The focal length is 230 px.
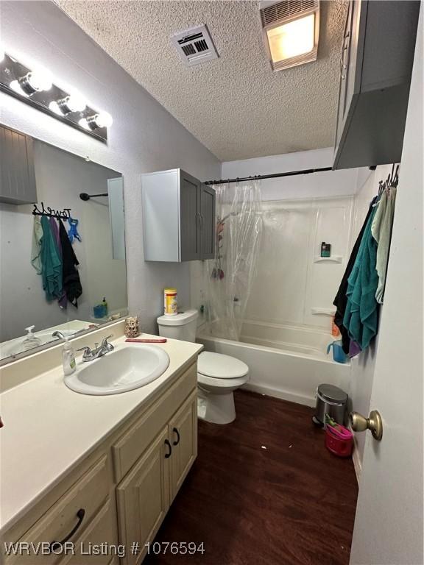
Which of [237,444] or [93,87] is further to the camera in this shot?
[237,444]

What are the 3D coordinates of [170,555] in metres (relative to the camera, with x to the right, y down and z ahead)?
(-0.19, 1.25, 1.05)

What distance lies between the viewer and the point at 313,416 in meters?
1.88

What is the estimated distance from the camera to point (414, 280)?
0.45 metres

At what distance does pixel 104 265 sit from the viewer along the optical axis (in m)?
1.37

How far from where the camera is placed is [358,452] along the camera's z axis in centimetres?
145

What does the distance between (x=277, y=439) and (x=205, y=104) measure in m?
2.49

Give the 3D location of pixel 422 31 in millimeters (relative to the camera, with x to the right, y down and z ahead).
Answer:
(429, -513, 469)

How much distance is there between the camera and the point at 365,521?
24.8 inches

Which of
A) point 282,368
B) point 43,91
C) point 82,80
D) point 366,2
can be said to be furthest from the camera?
point 282,368

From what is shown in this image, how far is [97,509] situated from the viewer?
72cm

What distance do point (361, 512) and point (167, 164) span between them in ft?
7.01

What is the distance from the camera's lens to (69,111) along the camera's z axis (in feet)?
3.60

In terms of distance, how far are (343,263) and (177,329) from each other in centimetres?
189

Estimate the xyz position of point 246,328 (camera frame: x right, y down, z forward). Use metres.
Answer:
(0.44, 0.58, 2.88)

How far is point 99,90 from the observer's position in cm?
126

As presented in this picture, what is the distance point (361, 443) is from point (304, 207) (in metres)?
2.17

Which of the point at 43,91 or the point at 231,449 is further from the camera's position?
the point at 231,449

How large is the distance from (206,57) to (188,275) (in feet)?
5.05

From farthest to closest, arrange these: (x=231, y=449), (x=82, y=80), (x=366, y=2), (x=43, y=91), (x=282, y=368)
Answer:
(x=282, y=368) > (x=231, y=449) > (x=82, y=80) > (x=43, y=91) > (x=366, y=2)

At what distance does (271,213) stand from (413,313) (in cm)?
246

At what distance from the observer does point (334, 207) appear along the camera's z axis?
2441 mm

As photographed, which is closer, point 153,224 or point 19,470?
point 19,470
